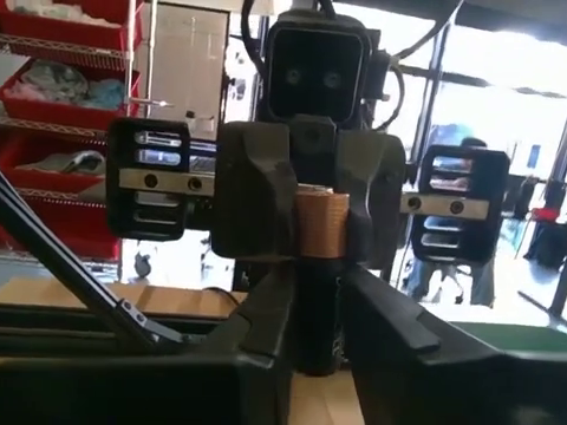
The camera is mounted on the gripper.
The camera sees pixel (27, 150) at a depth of 201.9 centimetres.
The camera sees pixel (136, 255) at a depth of 256.0 centimetres.
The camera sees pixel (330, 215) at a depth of 9.9 centimetres.
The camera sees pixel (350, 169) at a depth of 14.8 centimetres.
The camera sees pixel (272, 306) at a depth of 7.7 centimetres.
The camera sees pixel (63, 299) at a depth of 49.7 centimetres.
